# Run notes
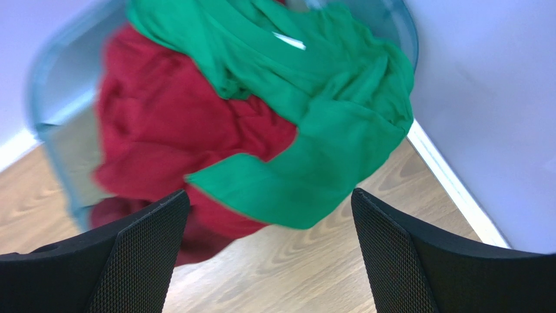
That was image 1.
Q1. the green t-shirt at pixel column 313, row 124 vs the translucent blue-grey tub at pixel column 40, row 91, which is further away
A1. translucent blue-grey tub

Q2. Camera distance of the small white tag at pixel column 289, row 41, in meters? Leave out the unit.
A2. 0.264

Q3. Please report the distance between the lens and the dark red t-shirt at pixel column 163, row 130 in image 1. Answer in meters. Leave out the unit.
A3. 0.247

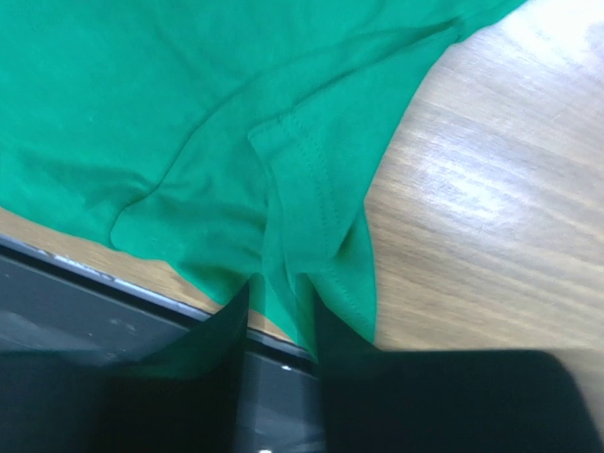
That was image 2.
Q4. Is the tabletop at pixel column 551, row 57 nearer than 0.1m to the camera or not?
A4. no

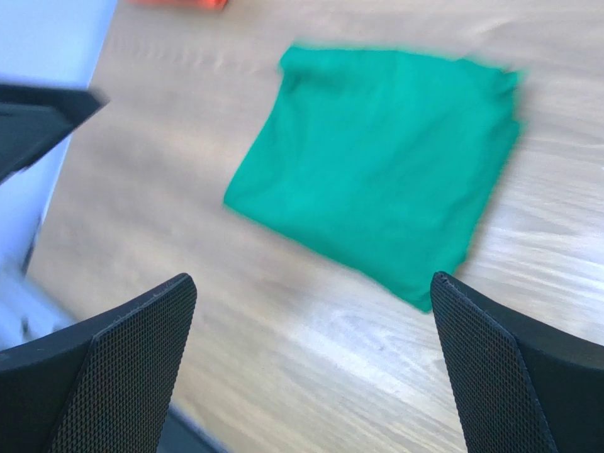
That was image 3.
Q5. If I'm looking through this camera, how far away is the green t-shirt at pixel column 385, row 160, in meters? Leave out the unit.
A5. 0.340

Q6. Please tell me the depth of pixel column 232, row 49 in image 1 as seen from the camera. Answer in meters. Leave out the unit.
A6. 0.262

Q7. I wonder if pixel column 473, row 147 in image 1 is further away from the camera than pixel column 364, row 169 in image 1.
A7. yes

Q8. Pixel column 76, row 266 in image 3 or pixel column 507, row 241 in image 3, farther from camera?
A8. pixel column 76, row 266 in image 3

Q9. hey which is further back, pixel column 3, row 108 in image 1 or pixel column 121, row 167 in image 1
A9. pixel column 3, row 108 in image 1

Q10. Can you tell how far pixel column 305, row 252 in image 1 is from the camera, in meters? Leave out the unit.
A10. 0.318

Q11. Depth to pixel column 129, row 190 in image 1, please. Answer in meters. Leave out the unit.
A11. 0.221

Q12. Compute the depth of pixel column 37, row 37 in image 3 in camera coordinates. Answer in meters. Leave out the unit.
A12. 0.607

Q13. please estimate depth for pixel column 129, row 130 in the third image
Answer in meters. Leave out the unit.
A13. 0.575

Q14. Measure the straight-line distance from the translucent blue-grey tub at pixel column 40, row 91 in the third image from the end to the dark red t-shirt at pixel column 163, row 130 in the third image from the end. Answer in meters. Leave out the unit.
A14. 0.158

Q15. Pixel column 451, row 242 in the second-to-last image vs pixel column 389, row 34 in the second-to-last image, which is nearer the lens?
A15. pixel column 389, row 34 in the second-to-last image

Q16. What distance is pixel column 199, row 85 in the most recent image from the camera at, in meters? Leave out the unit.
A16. 0.517

